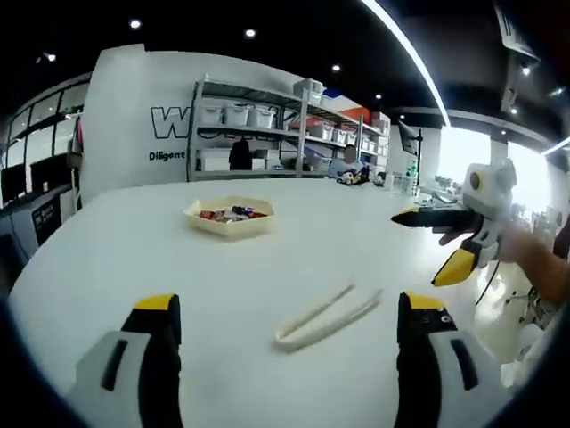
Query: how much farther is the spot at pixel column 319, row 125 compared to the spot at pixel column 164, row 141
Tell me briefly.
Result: 2.7 feet farther.
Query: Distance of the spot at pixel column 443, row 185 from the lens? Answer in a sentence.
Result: It's 8.9 feet away.
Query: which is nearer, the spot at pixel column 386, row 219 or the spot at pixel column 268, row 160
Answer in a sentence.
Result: The closer one is the spot at pixel column 386, row 219.
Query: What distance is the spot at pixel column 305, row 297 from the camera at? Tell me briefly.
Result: About 0.7 feet from the camera.
